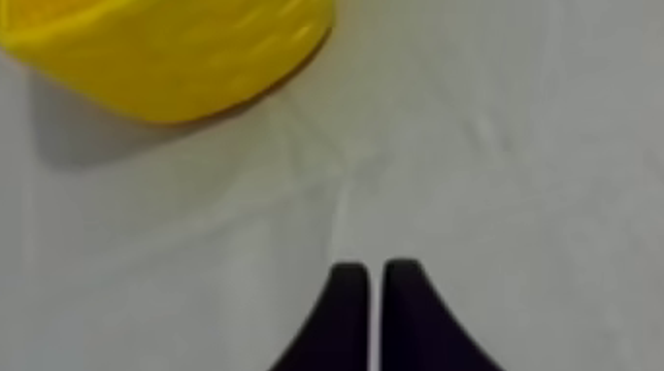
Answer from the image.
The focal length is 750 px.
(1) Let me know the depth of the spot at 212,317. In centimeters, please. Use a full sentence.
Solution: The spot at 212,317 lies at roughly 37.7 centimeters from the camera.
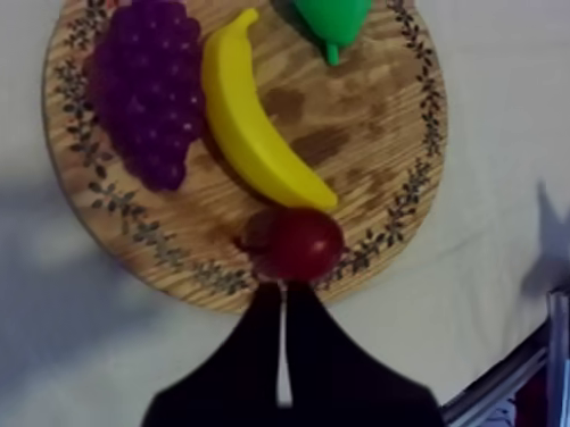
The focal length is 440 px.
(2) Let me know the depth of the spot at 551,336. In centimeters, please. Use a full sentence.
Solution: The spot at 551,336 lies at roughly 46.0 centimeters from the camera.
